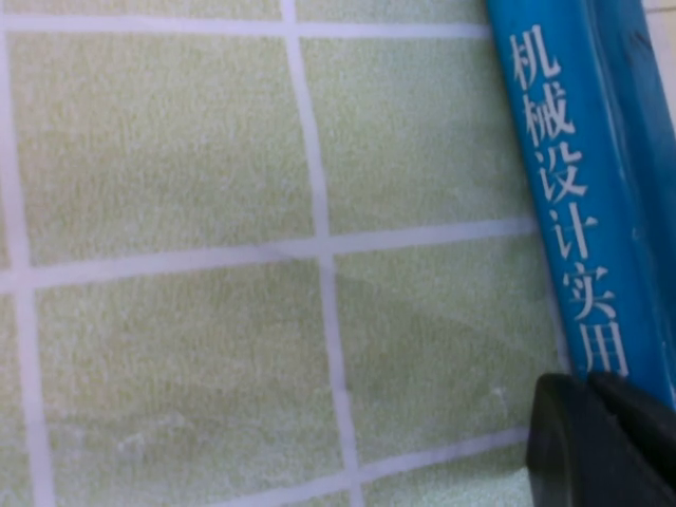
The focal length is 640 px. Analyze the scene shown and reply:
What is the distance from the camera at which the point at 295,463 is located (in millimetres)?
106

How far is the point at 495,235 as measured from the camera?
0.125 meters

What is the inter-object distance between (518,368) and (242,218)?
6.0cm

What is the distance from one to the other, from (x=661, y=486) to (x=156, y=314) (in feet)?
0.240

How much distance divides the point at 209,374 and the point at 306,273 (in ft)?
0.077

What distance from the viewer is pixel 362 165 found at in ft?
0.379

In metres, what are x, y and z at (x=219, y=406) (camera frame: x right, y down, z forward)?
(-0.018, 0.023, 0.103)

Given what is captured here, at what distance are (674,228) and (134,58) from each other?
0.091 m

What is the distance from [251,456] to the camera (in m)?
0.104

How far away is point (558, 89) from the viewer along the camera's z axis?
0.110m

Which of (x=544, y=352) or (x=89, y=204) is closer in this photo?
(x=89, y=204)

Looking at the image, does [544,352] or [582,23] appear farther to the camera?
[544,352]

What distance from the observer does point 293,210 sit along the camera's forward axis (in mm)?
110

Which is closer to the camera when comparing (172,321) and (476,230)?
(172,321)

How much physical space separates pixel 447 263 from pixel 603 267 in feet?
0.088

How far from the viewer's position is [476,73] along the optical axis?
12.7cm

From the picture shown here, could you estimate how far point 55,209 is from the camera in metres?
0.098

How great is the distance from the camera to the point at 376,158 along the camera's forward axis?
0.117 meters

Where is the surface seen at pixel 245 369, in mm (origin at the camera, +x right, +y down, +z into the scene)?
(-14, 18, 105)

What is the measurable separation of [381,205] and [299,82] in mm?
26

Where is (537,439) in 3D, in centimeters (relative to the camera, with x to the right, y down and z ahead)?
(3.5, 3.1, 11.1)
